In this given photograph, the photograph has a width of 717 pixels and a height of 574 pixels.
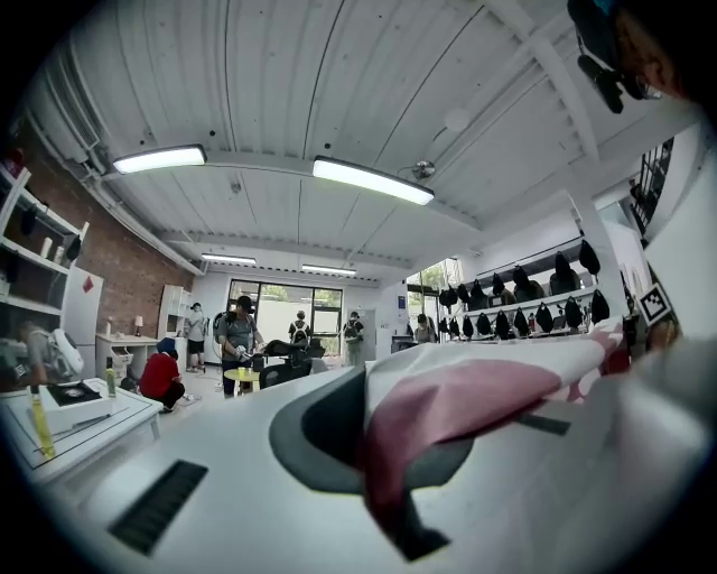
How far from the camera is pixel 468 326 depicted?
191.1 centimetres

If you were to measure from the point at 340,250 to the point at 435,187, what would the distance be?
2.232 meters

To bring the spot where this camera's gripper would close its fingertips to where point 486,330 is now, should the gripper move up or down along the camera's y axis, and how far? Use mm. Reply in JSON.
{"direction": "down", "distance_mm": 476}

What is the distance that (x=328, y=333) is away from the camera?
433.8cm

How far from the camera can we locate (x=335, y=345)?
14.515 ft

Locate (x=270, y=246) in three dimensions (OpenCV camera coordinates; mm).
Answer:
(-1803, -763, 3040)

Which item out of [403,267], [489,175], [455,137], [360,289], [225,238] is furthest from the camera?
[360,289]

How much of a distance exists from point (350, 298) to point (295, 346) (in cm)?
350.0

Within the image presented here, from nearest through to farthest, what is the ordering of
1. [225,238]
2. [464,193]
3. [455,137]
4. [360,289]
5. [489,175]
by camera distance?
[455,137]
[489,175]
[464,193]
[225,238]
[360,289]

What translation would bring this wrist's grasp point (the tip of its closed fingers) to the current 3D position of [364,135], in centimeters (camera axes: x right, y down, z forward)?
(1.0, -142.2, 114.0)

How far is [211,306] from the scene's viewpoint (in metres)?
3.488

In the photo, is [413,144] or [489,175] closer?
[413,144]

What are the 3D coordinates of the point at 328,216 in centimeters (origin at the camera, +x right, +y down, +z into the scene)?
(-51.5, -103.7, 245.1)

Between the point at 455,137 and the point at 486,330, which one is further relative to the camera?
the point at 486,330

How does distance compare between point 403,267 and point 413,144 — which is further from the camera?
point 403,267

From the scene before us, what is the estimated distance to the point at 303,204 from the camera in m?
2.166

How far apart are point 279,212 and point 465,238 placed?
10.135ft

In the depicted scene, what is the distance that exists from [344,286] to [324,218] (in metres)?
2.464

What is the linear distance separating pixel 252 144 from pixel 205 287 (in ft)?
13.235

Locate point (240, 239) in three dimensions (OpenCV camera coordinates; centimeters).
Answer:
(-240.8, -89.9, 285.9)

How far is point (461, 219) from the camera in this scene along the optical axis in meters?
2.179

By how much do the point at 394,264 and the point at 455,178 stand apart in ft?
7.975

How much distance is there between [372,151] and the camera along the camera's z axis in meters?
1.426

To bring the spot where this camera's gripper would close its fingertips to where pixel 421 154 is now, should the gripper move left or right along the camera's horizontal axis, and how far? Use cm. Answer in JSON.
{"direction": "right", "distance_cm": 58.7}

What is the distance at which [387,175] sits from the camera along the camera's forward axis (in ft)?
4.421

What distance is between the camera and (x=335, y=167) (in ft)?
4.035

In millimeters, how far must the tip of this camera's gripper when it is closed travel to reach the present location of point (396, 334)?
5143
